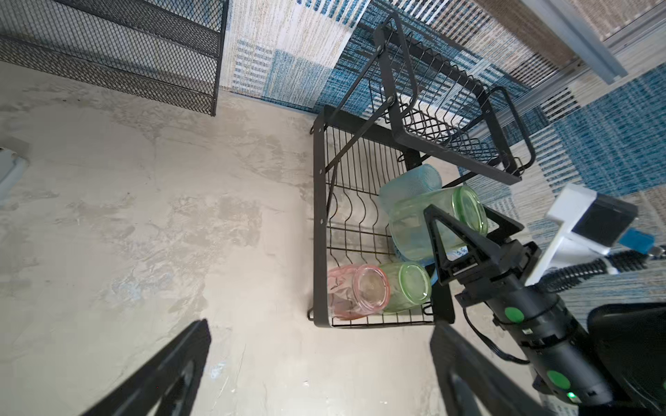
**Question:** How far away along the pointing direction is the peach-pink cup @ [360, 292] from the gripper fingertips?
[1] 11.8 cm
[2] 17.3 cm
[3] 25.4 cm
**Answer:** [2]

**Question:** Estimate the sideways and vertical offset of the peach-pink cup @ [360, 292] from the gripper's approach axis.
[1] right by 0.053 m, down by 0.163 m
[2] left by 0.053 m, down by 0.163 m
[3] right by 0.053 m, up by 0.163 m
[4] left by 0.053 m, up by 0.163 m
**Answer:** [1]

